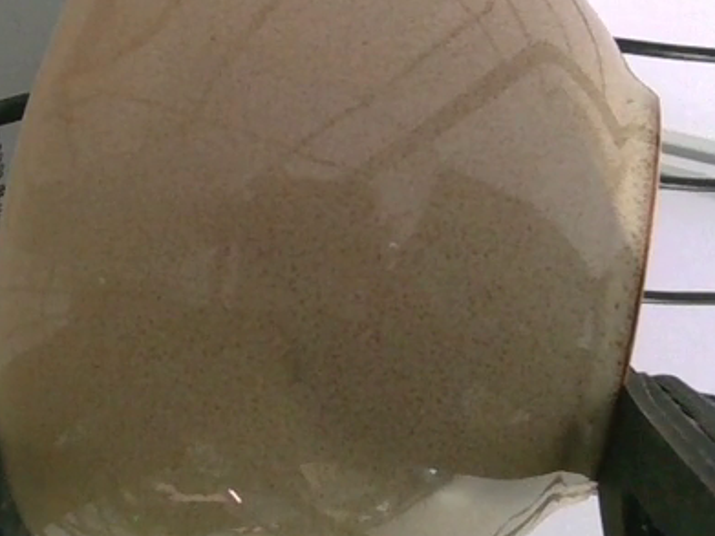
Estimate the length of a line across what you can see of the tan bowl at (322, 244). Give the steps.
True span ≈ 6.8 cm
Edges: (12, 178), (637, 304)
Apparent span = √((637 − 12)² + (304 − 178)²) = 638 px
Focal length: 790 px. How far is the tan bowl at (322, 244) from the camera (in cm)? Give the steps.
Distance from the camera = focal length × true span / apparent span = 790 × 6.8 / 638 = 8.4 cm
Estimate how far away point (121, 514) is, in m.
0.082
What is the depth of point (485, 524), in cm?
8.5
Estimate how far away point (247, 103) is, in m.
0.080
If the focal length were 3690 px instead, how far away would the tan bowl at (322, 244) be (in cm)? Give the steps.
Distance from the camera = focal length × true span / apparent span = 3690 × 6.8 / 638 = 39.3 cm
